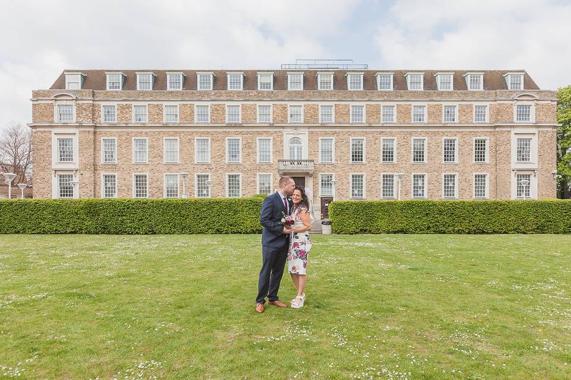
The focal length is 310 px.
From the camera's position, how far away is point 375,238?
1480 cm

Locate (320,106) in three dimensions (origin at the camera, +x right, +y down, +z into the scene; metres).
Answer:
(3.53, -8.47, 31.02)

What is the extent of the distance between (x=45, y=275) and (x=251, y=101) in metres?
26.3

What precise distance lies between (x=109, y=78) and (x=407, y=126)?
3081 cm

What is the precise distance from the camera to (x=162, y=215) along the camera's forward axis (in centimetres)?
1722

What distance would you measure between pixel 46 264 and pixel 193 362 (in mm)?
7614

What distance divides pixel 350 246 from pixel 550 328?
7.95 metres

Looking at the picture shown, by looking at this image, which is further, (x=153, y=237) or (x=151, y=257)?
(x=153, y=237)

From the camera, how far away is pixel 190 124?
3070cm

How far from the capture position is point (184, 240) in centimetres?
1441

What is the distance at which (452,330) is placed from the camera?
4.25 m

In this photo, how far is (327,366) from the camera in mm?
3355

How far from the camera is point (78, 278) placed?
6969 mm

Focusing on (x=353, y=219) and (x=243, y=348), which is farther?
(x=353, y=219)

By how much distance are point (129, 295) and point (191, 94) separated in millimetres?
28731

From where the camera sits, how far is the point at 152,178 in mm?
30750

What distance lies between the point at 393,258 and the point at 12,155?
63.8 metres

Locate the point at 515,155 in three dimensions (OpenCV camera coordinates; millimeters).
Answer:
(22515, -3350, 29984)

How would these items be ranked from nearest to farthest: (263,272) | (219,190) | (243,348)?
(243,348) < (263,272) < (219,190)

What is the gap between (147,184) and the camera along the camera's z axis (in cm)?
3073

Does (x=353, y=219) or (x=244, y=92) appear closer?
(x=353, y=219)

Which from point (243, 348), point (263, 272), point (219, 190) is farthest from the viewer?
point (219, 190)

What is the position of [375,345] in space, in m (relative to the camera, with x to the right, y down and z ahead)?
(1.11, 1.94, 3.81)
